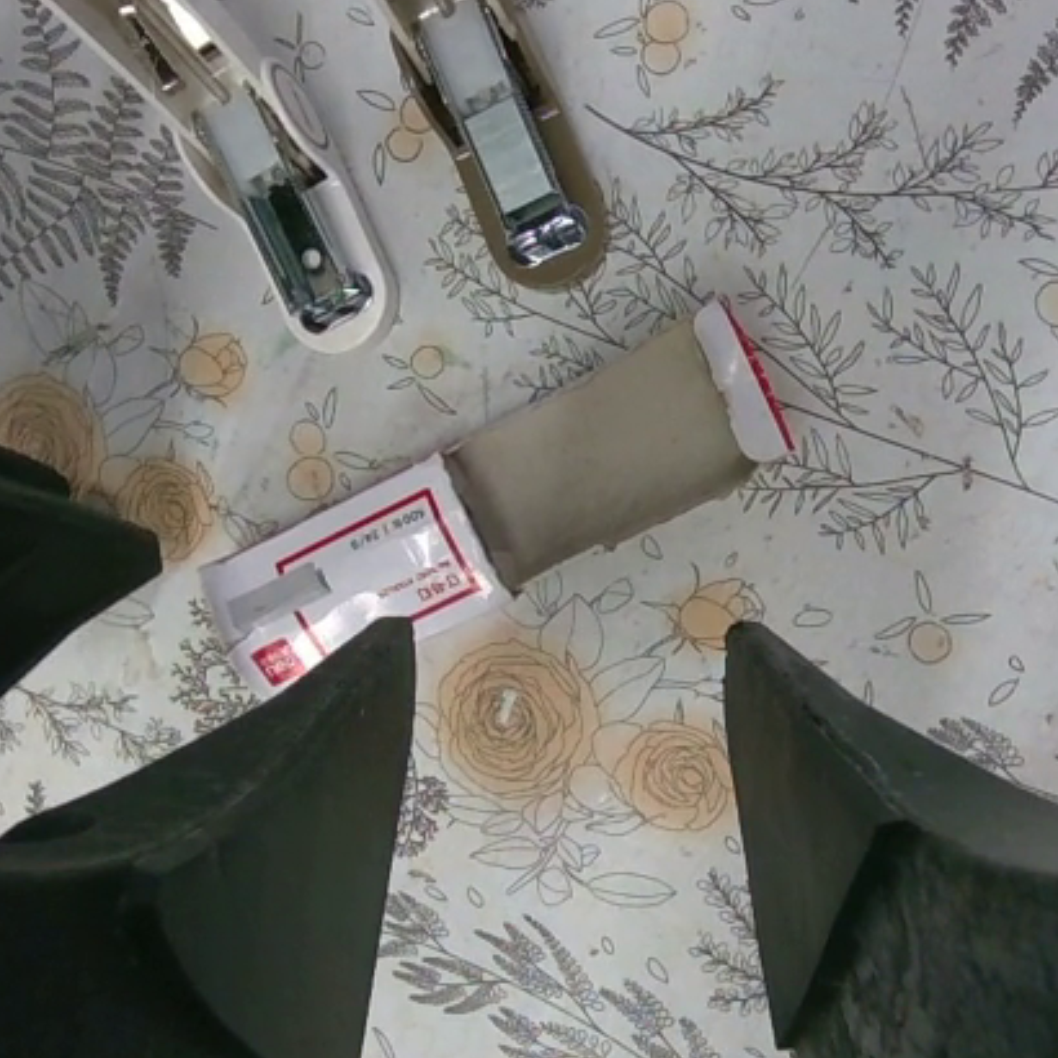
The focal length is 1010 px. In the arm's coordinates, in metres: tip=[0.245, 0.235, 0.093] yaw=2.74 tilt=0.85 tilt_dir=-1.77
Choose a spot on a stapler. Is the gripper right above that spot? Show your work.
Stapler: at (468, 58)
Going straight down, the gripper lands at: (656, 585)
Error right in the picture ≈ -0.037 m
Error up in the picture ≈ 0.115 m
Picture right, in the arm's axes = (cos(yaw), sin(yaw)) = (cos(2.74), sin(2.74)) = (-0.920, 0.391)
Picture up, in the arm's axes = (-sin(yaw), cos(yaw)) = (-0.391, -0.920)
Move = error right × picture right + error up × picture up = -0.037 × (-0.920, 0.391) + 0.115 × (-0.391, -0.920) = (-0.011, -0.120) m
Goal = tip + move = (0.245, 0.235) + (-0.011, -0.120) = (0.234, 0.115) m
Length of the move = √((-0.011)² + (-0.120)²) = 0.121 m
Lined up (within 0.02 m)? 0.121 ≥ 0.02, so no
